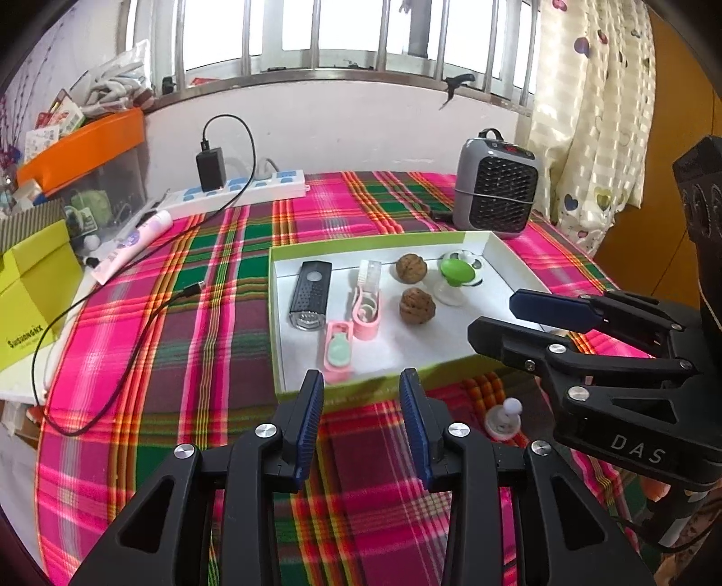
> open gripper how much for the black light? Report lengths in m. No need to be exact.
0.03m
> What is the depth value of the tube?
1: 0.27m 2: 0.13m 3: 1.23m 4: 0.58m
1
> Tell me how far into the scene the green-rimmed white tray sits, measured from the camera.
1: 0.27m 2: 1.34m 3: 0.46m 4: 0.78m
1
